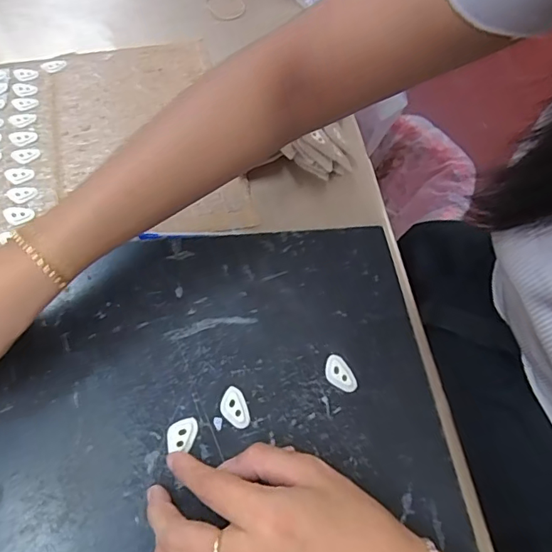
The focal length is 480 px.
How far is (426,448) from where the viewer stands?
0.33m

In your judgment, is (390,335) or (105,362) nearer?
(105,362)

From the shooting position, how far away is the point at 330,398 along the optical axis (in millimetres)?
337

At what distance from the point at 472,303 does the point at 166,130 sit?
281mm

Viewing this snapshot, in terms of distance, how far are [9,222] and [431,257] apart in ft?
1.23

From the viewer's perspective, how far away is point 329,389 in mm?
339

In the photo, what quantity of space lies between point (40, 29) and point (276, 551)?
535mm

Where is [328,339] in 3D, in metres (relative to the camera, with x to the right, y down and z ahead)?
(0.035, 0.045, 0.355)

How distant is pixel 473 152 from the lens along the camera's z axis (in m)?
0.96

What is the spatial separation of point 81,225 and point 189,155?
0.266ft

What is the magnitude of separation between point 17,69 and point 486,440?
53.0 centimetres

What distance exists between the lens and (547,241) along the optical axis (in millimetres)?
263

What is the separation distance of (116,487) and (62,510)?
0.111ft

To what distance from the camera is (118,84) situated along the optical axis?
1.522ft

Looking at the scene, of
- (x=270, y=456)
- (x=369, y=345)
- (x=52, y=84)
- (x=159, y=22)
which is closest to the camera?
(x=270, y=456)

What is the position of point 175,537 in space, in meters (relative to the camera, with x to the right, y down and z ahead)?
(-0.052, 0.132, 0.246)

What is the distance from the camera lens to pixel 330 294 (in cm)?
37.1

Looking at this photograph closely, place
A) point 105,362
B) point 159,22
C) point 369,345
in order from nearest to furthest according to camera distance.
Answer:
1. point 105,362
2. point 369,345
3. point 159,22

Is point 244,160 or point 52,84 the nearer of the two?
point 244,160

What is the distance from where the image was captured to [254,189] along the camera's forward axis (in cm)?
42.7

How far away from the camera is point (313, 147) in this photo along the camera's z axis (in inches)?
16.50

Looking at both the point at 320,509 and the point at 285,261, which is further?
the point at 285,261

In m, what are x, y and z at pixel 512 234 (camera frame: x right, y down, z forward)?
(0.125, -0.023, 0.281)
